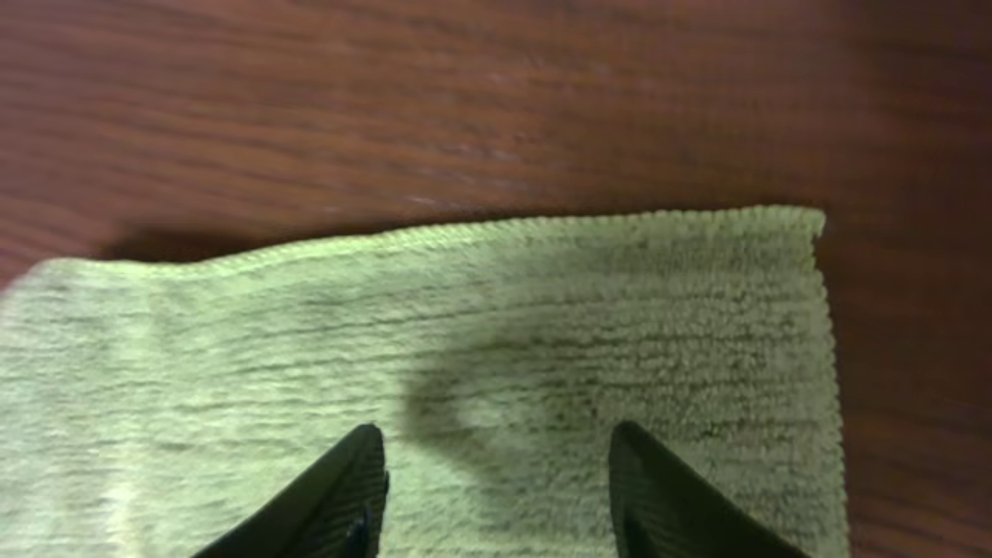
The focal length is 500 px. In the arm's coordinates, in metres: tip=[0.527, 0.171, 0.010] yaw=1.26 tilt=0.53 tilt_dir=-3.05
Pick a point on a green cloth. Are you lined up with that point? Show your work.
Green cloth: at (490, 335)
Going straight down, the gripper lands at: (507, 438)
Gap right in the image ≈ -0.004 m
Gap up in the image ≈ 0.023 m
Image right, in the arm's axes = (cos(yaw), sin(yaw)) = (cos(1.26), sin(1.26)) = (0.306, 0.952)
Image up, in the arm's axes = (-sin(yaw), cos(yaw)) = (-0.952, 0.306)
Move = gap right · image right + gap up · image up = -0.004 · (0.306, 0.952) + 0.023 · (-0.952, 0.306) = (-0.023, 0.003) m
Goal = tip + move = (0.527, 0.171) + (-0.023, 0.003) = (0.504, 0.174) m
Distance to move = √((-0.023)² + 0.003²) = 0.023 m
Lined up (within 0.02 m)? 0.023 ≥ 0.02, so no
